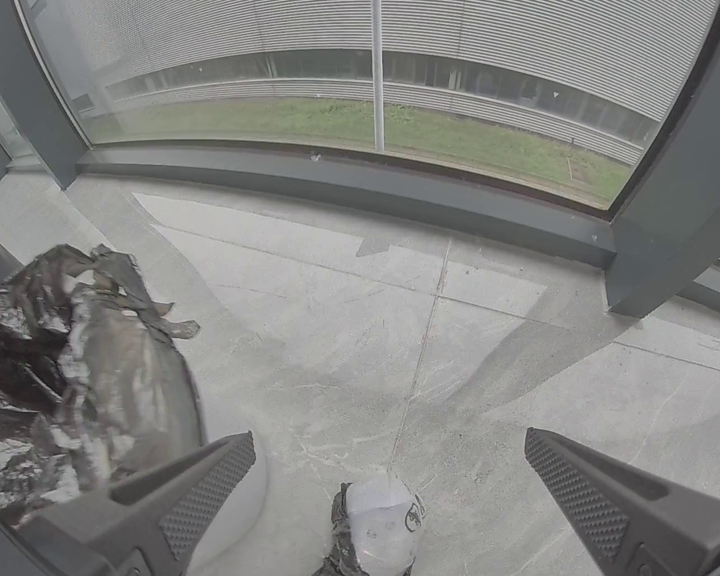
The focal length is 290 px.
<question>how far is the point at (629, 360) from the point at (385, 226) in real life
I need it in cm.</question>
<answer>Somewhere around 41.7cm.</answer>
<question>Tell me how far into the scene the point at (629, 360) sits, measured from the camera. I need it in cm.</question>
<answer>That's 29.6cm.</answer>
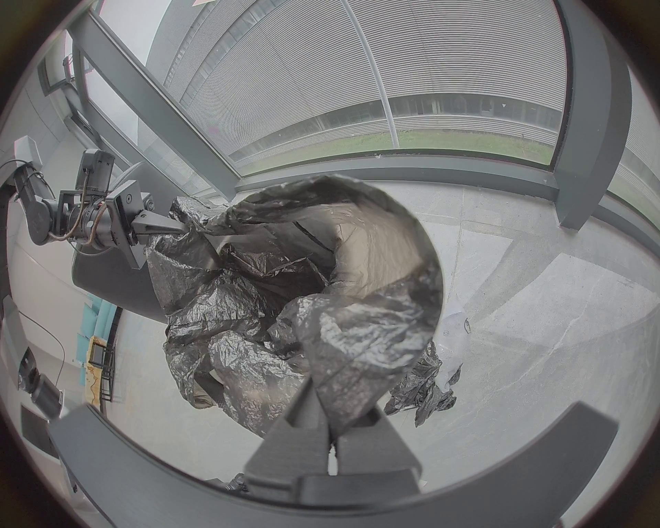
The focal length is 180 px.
<question>how far is the point at (213, 170) from the point at (442, 349) in real life
I need it in cm.</question>
<answer>Somewhere around 125.9cm.</answer>
<question>Tell me how far into the scene the point at (442, 349) sits, measured from the camera. I need it in cm.</question>
<answer>That's 20.6cm.</answer>
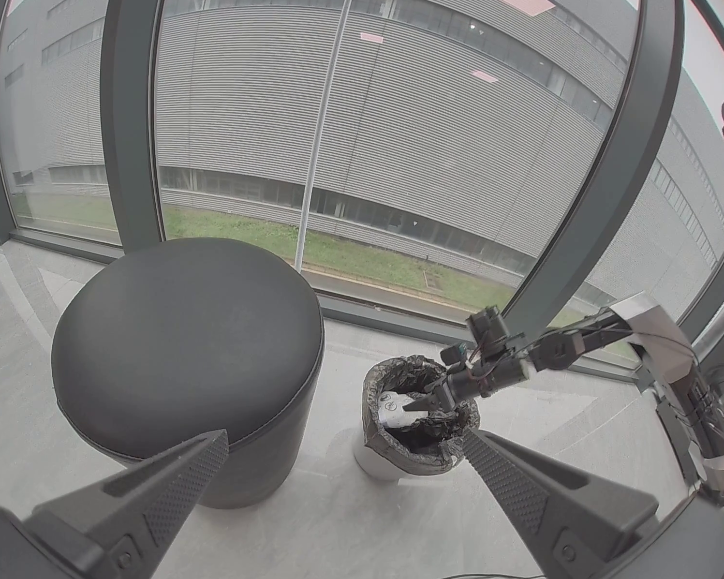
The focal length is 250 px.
<question>how far is the point at (170, 165) from the point at (393, 347) in real life
I need it in cm.</question>
<answer>Somewhere around 94.4cm.</answer>
<question>Tell me how far into the scene the point at (374, 494) sits, measured from the camera. I need it in cm.</question>
<answer>That's 45.9cm.</answer>
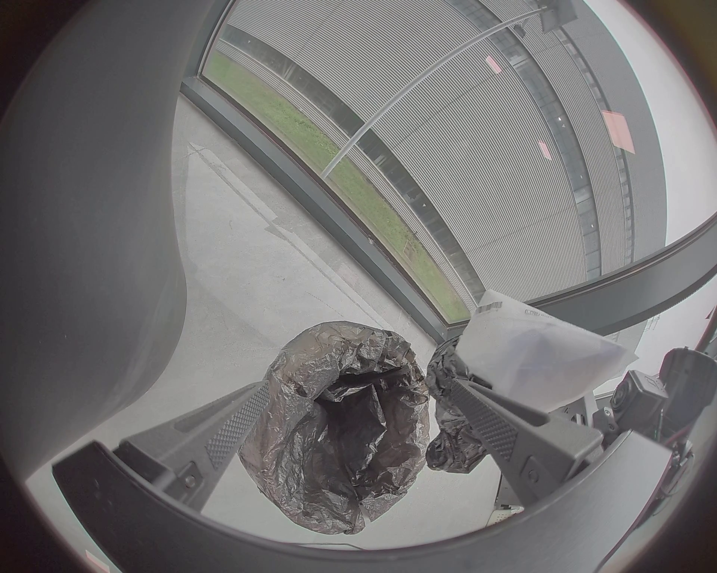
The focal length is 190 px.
<question>how far is the point at (478, 140) from the point at (279, 189) in real life
I need it in cm.</question>
<answer>Somewhere around 53.1cm.</answer>
<question>Tell me how far into the scene the point at (387, 131) sits, measured from the camera. I need it in cm.</question>
<answer>That's 39.8cm.</answer>
